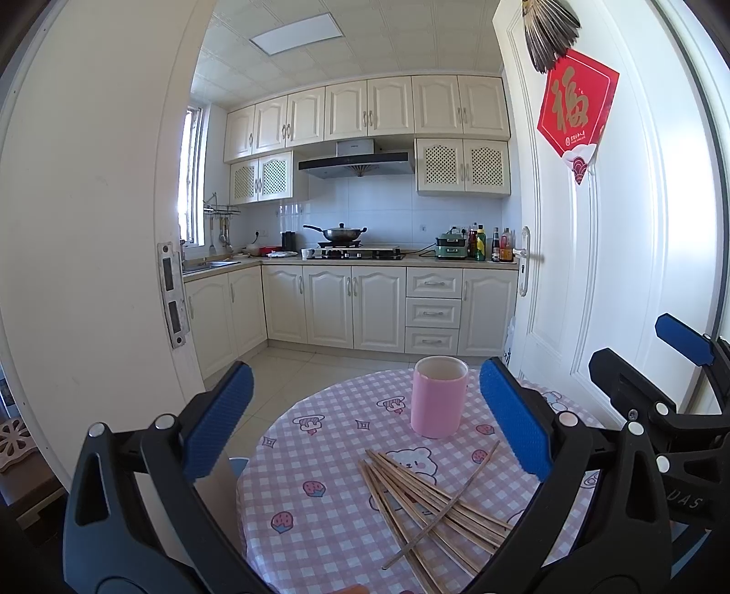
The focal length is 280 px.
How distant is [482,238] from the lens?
194.9cm

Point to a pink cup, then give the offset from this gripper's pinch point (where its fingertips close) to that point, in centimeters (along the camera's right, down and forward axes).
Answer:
[438, 396], offset (9.8, 12.4, 22.6)

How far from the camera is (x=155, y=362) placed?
0.265m

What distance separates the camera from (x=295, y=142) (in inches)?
84.63

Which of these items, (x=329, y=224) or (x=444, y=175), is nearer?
(x=444, y=175)

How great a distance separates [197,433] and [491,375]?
107 mm

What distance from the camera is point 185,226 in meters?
2.113

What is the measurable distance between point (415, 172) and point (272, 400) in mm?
1926

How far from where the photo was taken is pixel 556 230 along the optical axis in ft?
2.240

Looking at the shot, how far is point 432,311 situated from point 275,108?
222.2 cm

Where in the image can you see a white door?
[616,274]

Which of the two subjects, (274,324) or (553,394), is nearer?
(553,394)

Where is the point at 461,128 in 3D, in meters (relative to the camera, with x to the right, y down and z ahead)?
(0.713, -1.159, 1.823)

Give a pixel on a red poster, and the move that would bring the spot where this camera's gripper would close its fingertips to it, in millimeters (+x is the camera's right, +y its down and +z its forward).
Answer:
[575, 108], offset (523, -470, 326)

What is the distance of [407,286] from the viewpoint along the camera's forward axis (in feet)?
6.531

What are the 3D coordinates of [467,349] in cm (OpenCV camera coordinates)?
(74.8, 50.3, 196.3)

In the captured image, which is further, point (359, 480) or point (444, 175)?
point (444, 175)

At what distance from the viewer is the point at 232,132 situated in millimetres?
2281

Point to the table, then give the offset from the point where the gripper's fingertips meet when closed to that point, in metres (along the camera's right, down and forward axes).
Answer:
(320, 457), offset (-0.066, 0.211, 0.204)

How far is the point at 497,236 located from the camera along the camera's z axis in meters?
1.932

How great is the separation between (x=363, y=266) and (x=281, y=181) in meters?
1.131

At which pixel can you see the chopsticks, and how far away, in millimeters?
(429, 498), 252 millimeters
